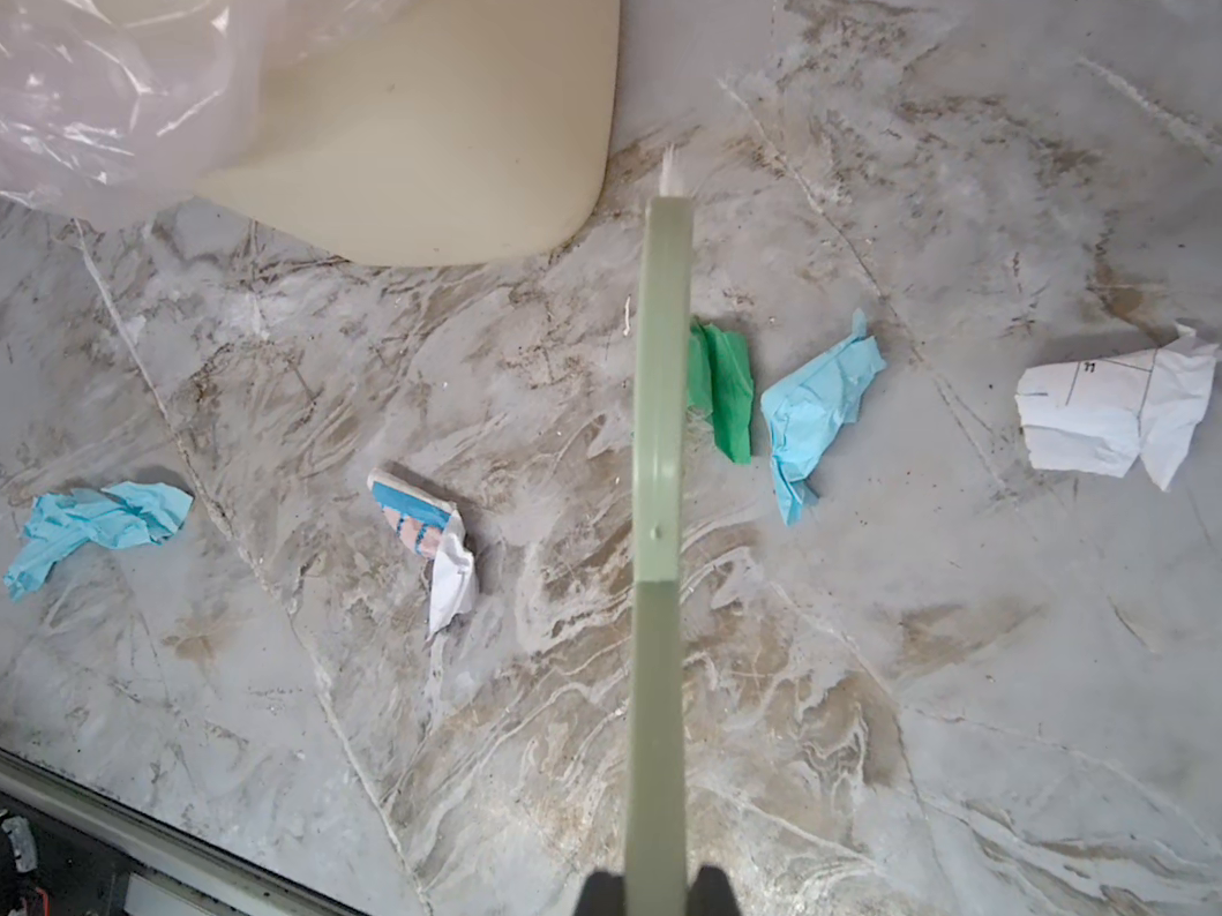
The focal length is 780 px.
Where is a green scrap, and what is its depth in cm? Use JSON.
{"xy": [722, 390], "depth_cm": 35.5}
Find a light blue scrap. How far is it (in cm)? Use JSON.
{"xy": [807, 404], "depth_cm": 32.8}
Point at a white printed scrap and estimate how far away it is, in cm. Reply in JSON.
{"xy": [1107, 413], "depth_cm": 29.3}
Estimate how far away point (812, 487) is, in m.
0.348
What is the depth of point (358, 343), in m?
0.451
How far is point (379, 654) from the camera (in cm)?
42.4
